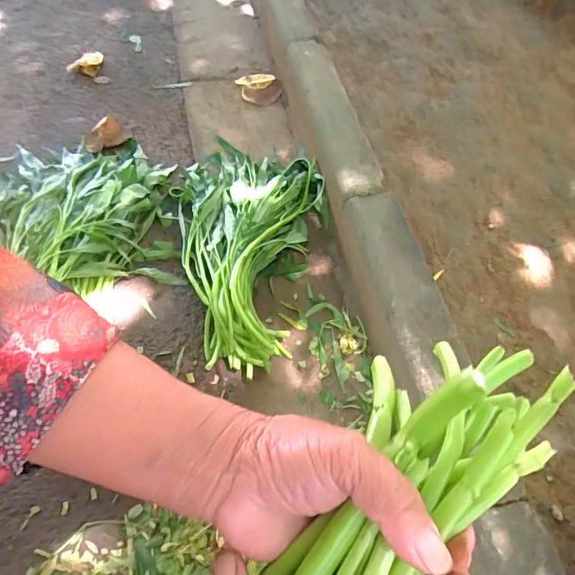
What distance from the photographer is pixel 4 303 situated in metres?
0.204

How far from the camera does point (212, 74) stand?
3.603 feet

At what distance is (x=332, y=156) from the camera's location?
2.737ft

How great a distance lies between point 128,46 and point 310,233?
74.1 cm

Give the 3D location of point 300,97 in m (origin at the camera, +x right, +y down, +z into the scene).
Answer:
(0.029, -0.415, 0.963)

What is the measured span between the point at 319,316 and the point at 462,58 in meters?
0.721

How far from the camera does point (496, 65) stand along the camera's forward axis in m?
1.023

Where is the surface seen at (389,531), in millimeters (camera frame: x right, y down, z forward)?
(41, 98, 177)

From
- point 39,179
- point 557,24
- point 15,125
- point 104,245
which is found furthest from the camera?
point 557,24

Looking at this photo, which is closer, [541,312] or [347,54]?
[541,312]

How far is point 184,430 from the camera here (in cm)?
21.0

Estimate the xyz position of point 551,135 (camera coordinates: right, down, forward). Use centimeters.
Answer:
(54.3, -31.4, 90.8)

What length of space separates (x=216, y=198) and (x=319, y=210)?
206mm

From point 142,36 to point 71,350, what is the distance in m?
1.220

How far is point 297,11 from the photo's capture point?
40.83 inches

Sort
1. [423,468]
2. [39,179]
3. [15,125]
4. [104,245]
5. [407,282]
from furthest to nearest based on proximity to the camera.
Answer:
[15,125]
[39,179]
[104,245]
[407,282]
[423,468]

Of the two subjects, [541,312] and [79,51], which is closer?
[541,312]

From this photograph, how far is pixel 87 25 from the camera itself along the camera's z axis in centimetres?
115.7

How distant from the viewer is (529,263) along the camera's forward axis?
73.8 cm

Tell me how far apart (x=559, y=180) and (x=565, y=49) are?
0.472 meters

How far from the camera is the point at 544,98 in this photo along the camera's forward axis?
0.974 meters

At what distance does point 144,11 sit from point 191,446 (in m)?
1.367

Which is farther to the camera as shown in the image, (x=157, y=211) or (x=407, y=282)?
(x=157, y=211)
